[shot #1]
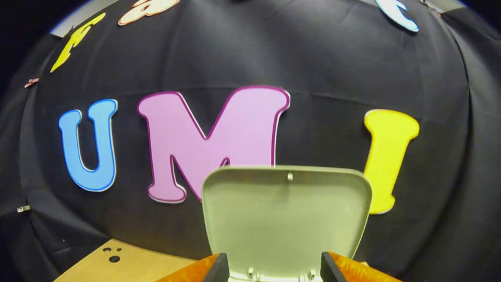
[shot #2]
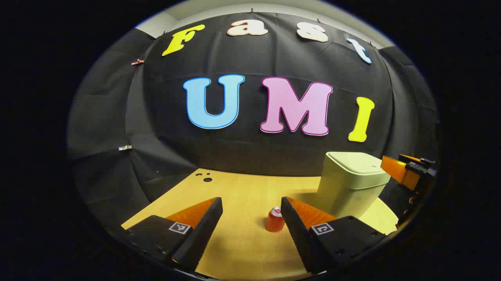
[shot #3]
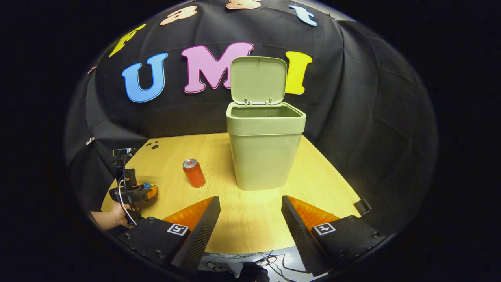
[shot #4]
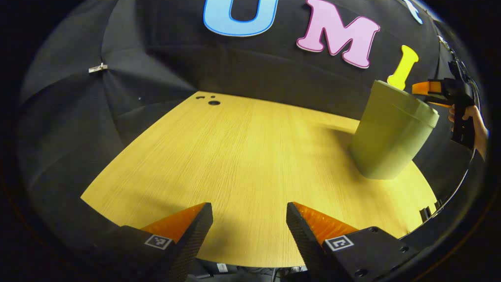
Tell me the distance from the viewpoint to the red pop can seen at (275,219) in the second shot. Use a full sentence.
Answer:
The red pop can seen at (275,219) in the second shot lies at roughly 297 millimetres from the camera.
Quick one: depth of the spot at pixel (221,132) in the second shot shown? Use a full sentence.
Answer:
The spot at pixel (221,132) in the second shot shown lies at roughly 651 millimetres from the camera.
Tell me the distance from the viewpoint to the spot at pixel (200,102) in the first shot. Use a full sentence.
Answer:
The spot at pixel (200,102) in the first shot lies at roughly 401 millimetres from the camera.
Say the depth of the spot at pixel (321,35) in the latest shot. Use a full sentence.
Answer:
The spot at pixel (321,35) in the latest shot is at a depth of 461 millimetres.
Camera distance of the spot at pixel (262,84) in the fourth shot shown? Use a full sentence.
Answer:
The estimated depth of the spot at pixel (262,84) in the fourth shot shown from the camera is 666 millimetres.
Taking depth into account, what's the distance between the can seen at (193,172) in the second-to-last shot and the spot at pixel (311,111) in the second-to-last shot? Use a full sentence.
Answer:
The vector from the can seen at (193,172) in the second-to-last shot to the spot at pixel (311,111) in the second-to-last shot has a length of 779 millimetres.
